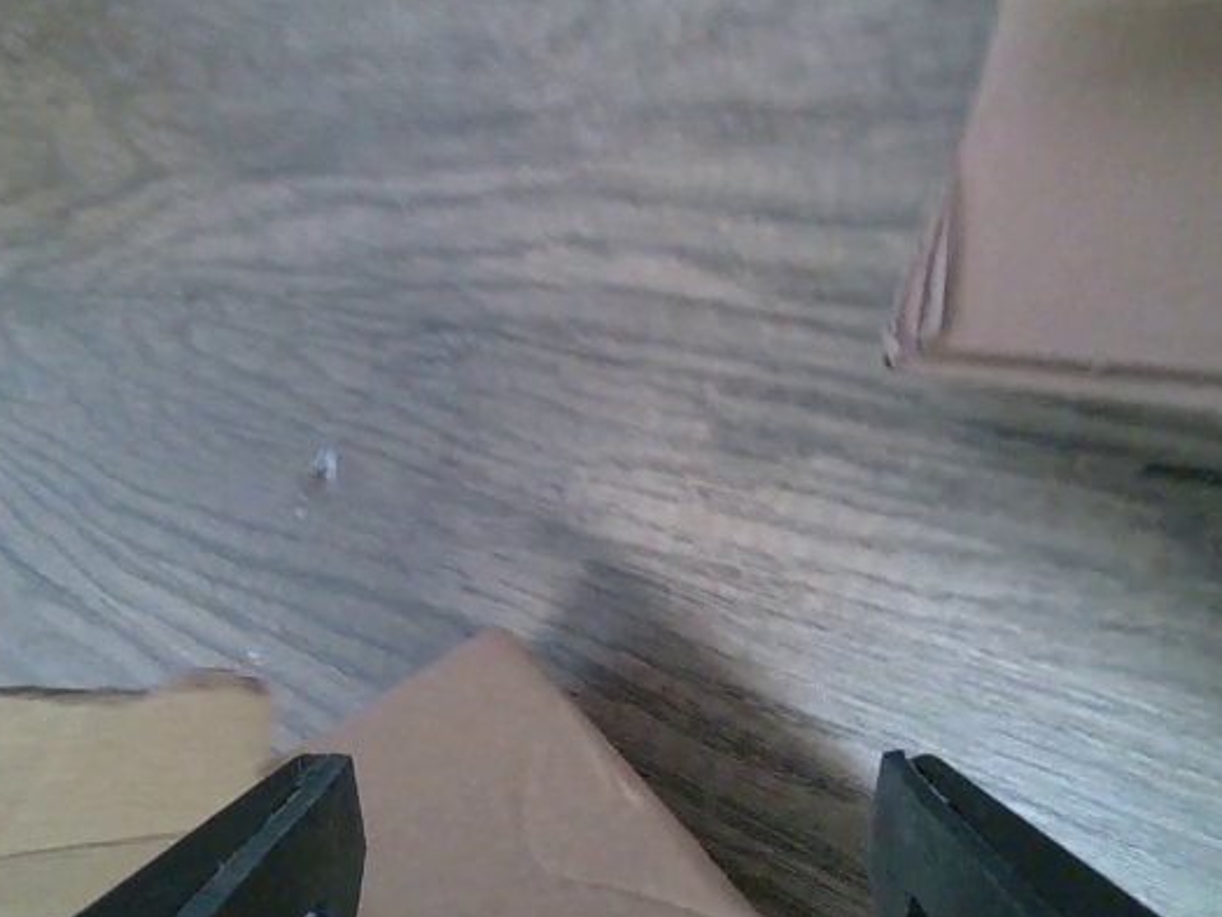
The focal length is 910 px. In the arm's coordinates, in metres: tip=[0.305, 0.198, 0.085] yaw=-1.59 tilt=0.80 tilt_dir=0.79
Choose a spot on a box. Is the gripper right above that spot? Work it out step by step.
Box: at (1136, 239)
Going straight down, the gripper lands at: (873, 712)
Error right in the picture ~ 0.045 m
Error up in the picture ~ 0.065 m
Picture right, in the arm's axes = (cos(yaw), sin(yaw)) = (cos(-1.59), sin(-1.59)) = (-0.019, -1.000)
Picture up, in the arm's axes = (-sin(yaw), cos(yaw)) = (1.000, -0.019)
Move = error right * picture right + error up * picture up = 0.045 * (-0.019, -1.000) + 0.065 * (1.000, -0.019) = (0.064, -0.046) m
Goal = tip + move = (0.305, 0.198) + (0.064, -0.046) = (0.369, 0.152) m
Length of the move = sqrt(0.064**2 + (-0.046)**2) = 0.079 m
Lined up (within 0.02 m)? 0.079 >= 0.02, so no
